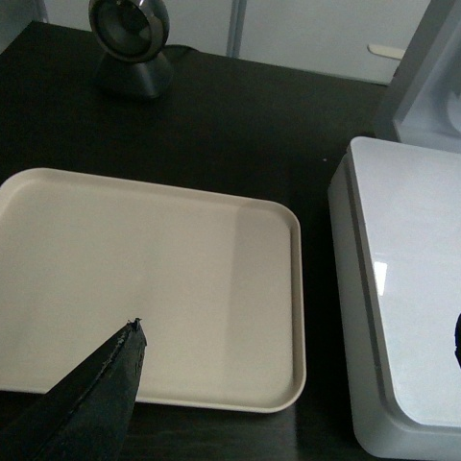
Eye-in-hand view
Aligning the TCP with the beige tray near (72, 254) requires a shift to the left.
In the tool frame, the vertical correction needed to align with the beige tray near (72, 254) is 5 inches down.
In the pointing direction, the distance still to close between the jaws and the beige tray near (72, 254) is 9 inches.
